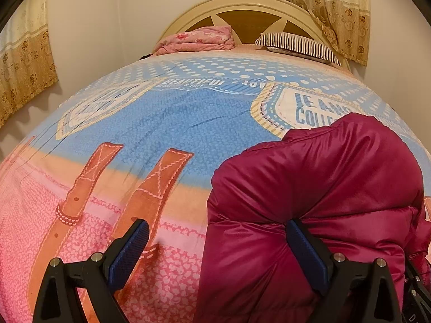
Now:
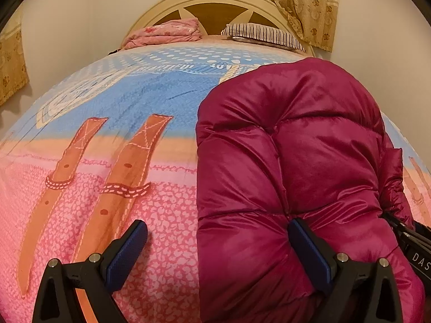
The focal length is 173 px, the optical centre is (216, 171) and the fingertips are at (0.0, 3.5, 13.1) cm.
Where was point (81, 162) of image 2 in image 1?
[90, 199]
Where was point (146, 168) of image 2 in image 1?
[155, 224]
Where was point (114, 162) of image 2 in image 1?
[124, 208]
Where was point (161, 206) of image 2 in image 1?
[166, 276]
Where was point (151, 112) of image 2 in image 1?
[170, 143]
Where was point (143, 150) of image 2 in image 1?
[155, 200]
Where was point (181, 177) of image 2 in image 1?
[192, 244]
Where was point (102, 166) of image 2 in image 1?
[110, 211]
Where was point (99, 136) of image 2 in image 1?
[111, 170]
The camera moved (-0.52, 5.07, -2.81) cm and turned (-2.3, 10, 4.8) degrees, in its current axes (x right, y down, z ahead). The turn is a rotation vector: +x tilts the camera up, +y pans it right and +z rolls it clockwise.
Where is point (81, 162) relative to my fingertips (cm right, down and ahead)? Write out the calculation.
In image 1: (90, 199)
Lens distortion: too large to triangulate
Depth ≈ 16.0 cm
Right of the camera ≈ -16.1 cm
Down from the camera ≈ -1.1 cm
From the fingertips = (right, down, depth) − fingertips = (-16.1, -1.1, 16.0) − (0.0, 3.5, 13.1) = (-16.1, -4.6, 2.9) cm
Between the fingers? no
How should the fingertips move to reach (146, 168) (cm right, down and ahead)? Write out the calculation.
In image 1: (155, 224)
Lens distortion: too large to triangulate
Depth ≈ 16.2 cm
Right of the camera ≈ -7.0 cm
Down from the camera ≈ -0.3 cm
From the fingertips = (right, down, depth) − fingertips = (-7.0, -0.3, 16.2) − (0.0, 3.5, 13.1) = (-7.0, -3.8, 3.1) cm
Between the fingers? no
